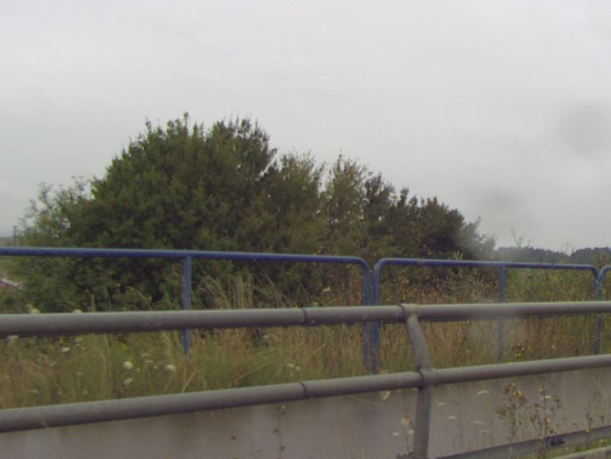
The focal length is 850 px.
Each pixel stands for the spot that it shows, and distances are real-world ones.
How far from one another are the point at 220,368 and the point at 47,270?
78.0 ft

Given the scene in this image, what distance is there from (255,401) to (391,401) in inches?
45.7

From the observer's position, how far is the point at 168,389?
21.5 feet

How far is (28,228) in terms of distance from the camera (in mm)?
31358

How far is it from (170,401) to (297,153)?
28306 mm

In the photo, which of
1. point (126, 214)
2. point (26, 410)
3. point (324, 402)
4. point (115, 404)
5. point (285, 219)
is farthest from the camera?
point (285, 219)

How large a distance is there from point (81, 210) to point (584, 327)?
22.6m

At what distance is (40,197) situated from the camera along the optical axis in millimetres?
31509

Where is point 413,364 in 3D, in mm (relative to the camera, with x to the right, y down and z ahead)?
(1033, 1233, 8021)

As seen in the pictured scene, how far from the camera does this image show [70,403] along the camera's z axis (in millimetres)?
6102

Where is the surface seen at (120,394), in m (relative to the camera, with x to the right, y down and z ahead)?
(-1.48, 1.27, 6.80)

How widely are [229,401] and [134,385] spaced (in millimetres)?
780

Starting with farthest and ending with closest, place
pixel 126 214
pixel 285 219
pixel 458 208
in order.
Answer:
pixel 458 208, pixel 285 219, pixel 126 214

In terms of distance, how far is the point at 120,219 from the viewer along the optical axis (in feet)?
98.2

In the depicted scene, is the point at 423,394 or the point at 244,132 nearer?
the point at 423,394

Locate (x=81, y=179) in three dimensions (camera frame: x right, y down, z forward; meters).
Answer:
(-7.78, -1.66, 30.03)

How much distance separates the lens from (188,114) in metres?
34.0

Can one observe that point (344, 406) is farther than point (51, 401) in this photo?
Yes

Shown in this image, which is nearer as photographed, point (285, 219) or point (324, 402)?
point (324, 402)

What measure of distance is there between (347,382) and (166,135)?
2820cm

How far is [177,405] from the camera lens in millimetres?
6606

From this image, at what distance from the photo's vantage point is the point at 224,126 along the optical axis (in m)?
35.5

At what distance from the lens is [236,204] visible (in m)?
32.9
